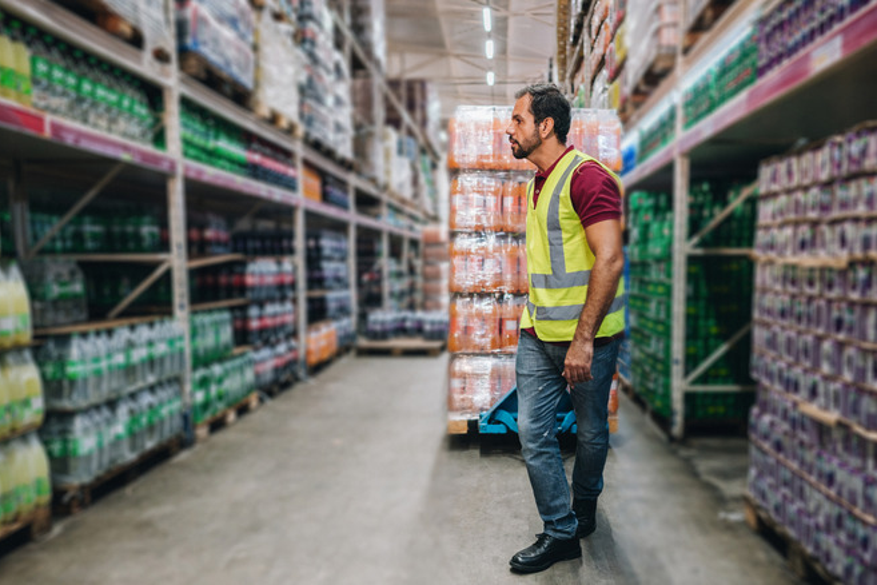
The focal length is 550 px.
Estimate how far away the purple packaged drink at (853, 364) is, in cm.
295.5
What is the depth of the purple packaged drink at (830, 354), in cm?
312.7
